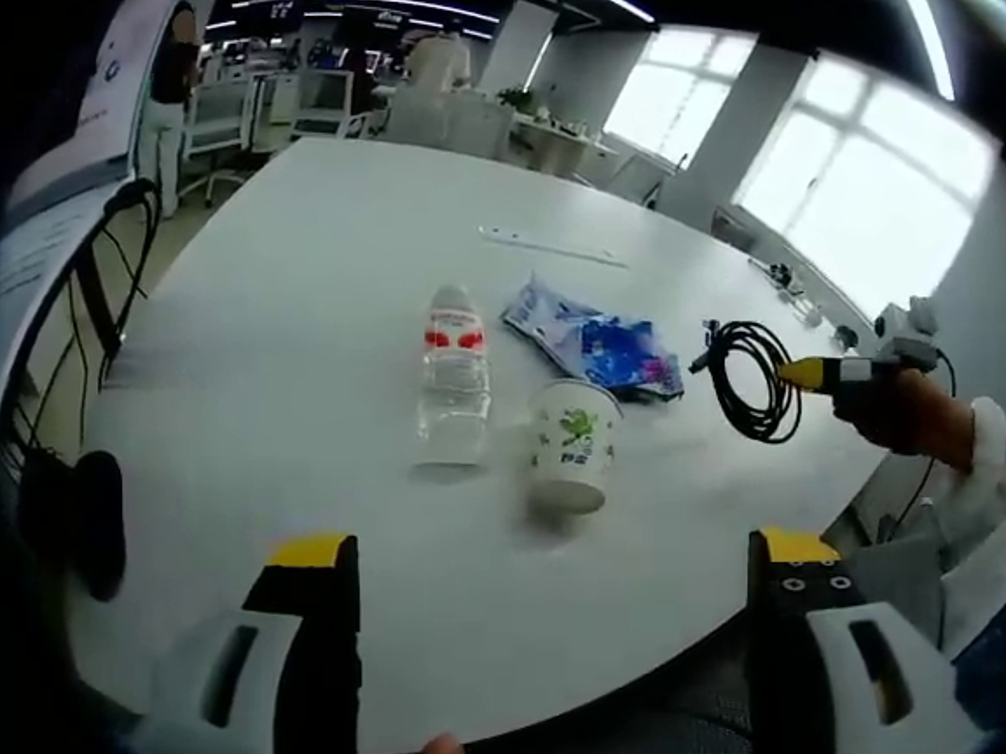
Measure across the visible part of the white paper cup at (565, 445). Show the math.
Actual size ~ 5.7 cm
Endpoints: (531, 438), (613, 455)
Size in the image = sqrt((613 - 531)**2 + (455 - 438)**2) = 84 px
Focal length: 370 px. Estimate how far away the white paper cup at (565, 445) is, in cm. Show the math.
Depth = focal length * actual size / size in the image = 370 * 5.7 / 84 = 25.1 cm
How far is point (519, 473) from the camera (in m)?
0.27
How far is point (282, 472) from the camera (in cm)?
18.9
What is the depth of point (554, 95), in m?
4.83
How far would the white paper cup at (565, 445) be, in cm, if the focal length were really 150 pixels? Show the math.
Depth = focal length * actual size / size in the image = 150 * 5.7 / 84 = 10.2 cm
